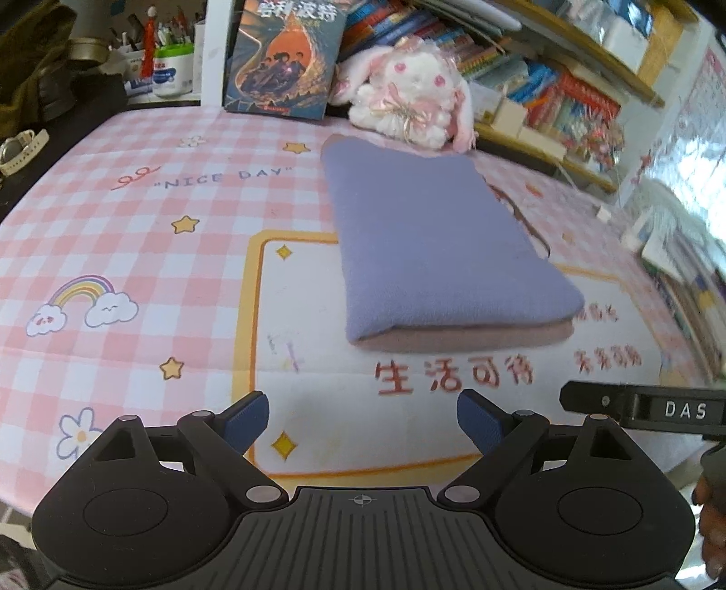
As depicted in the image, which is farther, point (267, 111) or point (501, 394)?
point (267, 111)

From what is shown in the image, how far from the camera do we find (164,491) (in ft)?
0.17

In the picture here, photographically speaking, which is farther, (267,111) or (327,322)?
(267,111)

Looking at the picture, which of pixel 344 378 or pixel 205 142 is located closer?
pixel 344 378

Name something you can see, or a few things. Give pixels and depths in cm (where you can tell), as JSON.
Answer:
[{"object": "upright book", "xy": [286, 59], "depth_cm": 38.9}, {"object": "pink checked table mat", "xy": [136, 236], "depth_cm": 23.9}, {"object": "dark bag", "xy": [36, 64]}]

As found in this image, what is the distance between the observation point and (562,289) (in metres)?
0.23

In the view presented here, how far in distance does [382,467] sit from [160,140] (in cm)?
46.4

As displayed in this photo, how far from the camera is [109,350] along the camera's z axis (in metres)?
0.17

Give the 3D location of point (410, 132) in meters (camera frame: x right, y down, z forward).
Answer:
(0.070, -0.273, 0.461)

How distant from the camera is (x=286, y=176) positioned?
1.122 ft

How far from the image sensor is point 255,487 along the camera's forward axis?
0.06 metres

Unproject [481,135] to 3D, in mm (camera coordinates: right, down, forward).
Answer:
(224, -339, 558)

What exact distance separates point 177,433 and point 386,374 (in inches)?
5.96

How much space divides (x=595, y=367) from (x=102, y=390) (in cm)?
39.9

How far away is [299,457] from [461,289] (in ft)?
0.46

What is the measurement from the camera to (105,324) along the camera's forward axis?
184 millimetres

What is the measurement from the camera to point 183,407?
0.555ft

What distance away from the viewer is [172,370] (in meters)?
0.18
